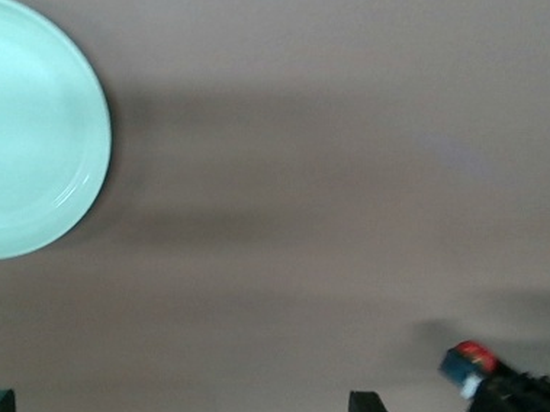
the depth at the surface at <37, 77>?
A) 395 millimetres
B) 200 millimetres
A
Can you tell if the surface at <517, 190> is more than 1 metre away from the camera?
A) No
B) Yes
A
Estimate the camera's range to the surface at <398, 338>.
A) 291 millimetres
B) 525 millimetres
B
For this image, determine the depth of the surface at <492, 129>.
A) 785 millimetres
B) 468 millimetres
B
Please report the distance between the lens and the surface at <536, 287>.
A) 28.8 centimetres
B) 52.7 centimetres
B
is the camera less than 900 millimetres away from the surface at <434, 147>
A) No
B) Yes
B
